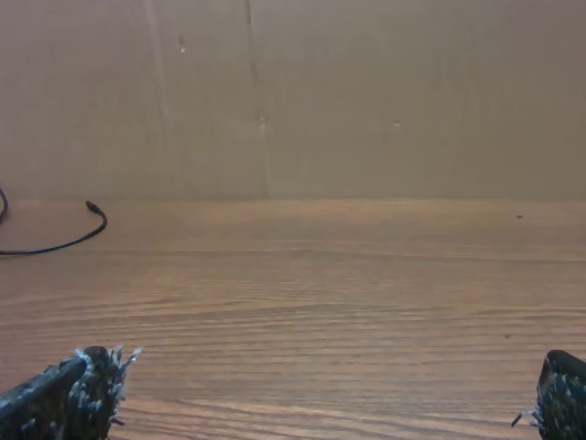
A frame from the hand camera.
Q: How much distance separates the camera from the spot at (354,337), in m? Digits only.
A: 0.368
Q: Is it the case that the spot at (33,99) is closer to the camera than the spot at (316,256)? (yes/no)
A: no
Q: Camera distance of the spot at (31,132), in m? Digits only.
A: 0.696
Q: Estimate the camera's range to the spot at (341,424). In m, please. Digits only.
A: 0.291
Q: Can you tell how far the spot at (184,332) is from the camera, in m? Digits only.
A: 0.398
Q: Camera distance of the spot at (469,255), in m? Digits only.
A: 0.465
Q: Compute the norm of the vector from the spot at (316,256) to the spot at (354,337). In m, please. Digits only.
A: 0.142
